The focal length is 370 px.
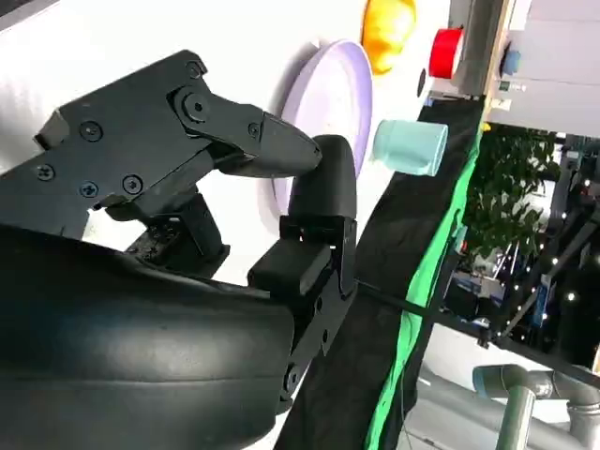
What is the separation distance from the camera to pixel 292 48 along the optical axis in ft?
0.968

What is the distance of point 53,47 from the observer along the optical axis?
0.148 m

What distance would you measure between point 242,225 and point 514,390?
133.8 centimetres

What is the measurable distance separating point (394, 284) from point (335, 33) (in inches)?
26.54

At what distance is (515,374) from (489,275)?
12.150ft

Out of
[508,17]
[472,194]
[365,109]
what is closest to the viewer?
[365,109]

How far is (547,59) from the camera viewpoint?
1987 millimetres

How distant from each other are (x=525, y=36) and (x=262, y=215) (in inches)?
88.72

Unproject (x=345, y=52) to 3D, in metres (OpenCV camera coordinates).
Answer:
(0.042, -0.166, 0.343)

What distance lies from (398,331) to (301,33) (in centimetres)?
75.1

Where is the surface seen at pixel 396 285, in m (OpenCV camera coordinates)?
(0.235, 0.140, 0.904)

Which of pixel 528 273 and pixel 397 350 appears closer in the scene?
pixel 397 350

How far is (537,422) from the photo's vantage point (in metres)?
1.353

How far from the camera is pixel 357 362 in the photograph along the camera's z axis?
0.876m

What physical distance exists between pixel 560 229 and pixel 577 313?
118.9 cm

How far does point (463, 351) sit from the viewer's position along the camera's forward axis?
1576mm

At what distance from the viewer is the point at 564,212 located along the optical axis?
4.379 meters

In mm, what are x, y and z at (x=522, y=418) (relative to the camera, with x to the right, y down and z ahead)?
(701, 602, 1147)

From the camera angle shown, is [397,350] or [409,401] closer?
[397,350]

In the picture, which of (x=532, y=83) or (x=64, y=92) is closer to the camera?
(x=64, y=92)

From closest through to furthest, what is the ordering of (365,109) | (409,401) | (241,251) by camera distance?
1. (241,251)
2. (365,109)
3. (409,401)

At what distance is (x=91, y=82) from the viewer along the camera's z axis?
16.5 cm

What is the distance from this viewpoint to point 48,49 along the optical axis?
0.481 ft
